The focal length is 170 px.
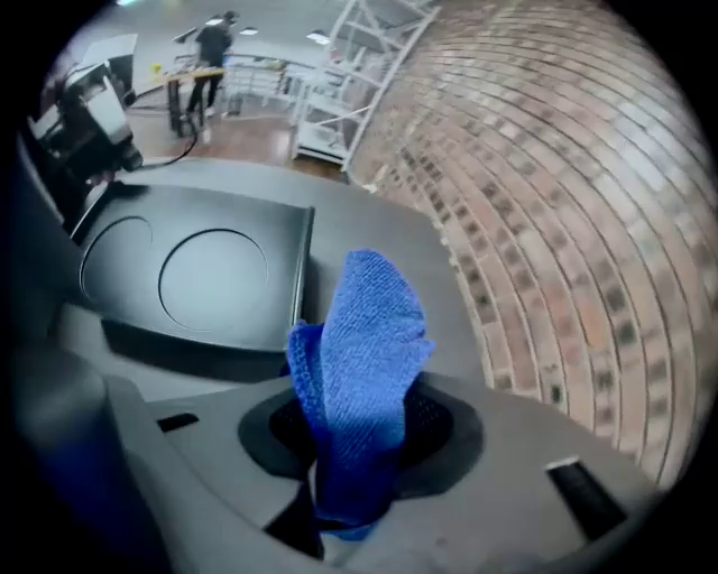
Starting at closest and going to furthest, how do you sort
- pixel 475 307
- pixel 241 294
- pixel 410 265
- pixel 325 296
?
pixel 241 294
pixel 325 296
pixel 410 265
pixel 475 307

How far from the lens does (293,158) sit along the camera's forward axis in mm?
1533

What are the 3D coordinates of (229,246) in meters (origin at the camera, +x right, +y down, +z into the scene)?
(-0.102, -0.029, 0.112)

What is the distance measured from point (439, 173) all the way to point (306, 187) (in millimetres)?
578

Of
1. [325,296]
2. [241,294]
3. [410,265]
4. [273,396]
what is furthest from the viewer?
[410,265]

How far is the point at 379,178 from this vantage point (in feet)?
3.386

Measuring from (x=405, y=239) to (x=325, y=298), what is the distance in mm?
221

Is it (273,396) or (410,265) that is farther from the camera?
(410,265)

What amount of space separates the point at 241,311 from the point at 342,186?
0.328 m

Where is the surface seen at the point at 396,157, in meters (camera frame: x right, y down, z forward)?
(0.217, -0.751, 0.868)

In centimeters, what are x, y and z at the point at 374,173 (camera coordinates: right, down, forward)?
(10.1, -80.3, 111.3)

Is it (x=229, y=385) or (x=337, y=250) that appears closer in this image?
(x=229, y=385)

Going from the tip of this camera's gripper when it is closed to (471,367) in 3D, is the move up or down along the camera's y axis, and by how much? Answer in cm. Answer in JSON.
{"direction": "down", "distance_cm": 10.9}

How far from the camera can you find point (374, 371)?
0.069 metres

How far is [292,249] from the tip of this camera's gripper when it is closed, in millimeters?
99

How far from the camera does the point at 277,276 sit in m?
0.120

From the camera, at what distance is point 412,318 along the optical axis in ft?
0.270

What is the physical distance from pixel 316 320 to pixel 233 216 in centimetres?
13.6

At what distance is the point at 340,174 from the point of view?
173.4cm

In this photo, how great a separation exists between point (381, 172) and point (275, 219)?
1131 mm

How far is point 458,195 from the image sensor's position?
50.4cm

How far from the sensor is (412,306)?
0.283 feet

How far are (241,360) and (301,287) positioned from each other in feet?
0.345

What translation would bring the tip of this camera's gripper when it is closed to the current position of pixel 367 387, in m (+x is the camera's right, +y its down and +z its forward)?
(0.010, -0.008, -0.041)

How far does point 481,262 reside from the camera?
1.389 ft

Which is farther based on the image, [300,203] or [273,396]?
[300,203]

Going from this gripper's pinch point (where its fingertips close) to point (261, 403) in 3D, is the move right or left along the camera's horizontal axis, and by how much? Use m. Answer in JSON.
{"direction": "left", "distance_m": 0.035}
